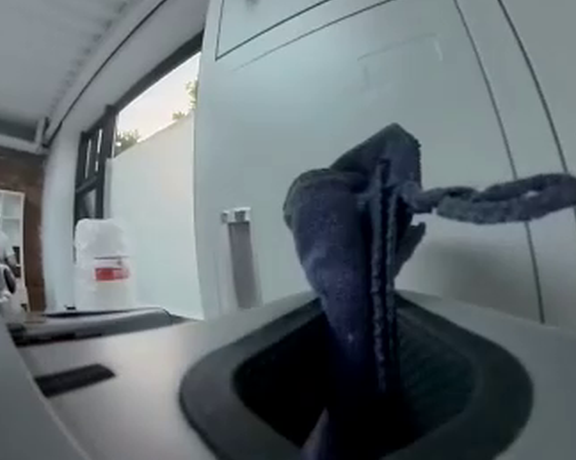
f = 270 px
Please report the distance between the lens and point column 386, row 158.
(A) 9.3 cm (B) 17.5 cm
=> A
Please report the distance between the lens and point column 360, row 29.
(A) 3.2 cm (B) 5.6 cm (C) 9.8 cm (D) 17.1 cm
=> D
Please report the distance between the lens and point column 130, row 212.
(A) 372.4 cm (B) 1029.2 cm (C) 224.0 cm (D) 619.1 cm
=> C
